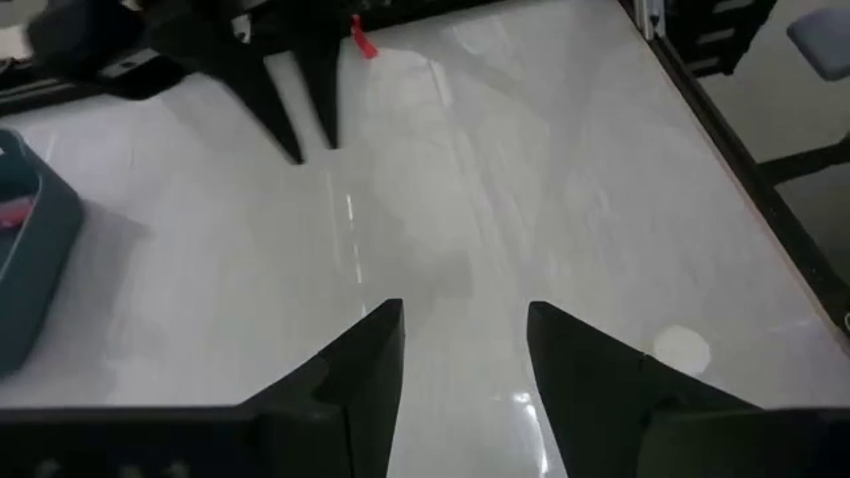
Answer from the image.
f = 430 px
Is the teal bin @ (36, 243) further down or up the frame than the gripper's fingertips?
up

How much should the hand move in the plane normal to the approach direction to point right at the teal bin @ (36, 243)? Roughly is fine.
326 millimeters left, then 62 millimeters down

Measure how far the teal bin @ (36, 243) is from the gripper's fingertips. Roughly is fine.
about 400 millimeters

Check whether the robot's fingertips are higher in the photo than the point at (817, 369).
yes

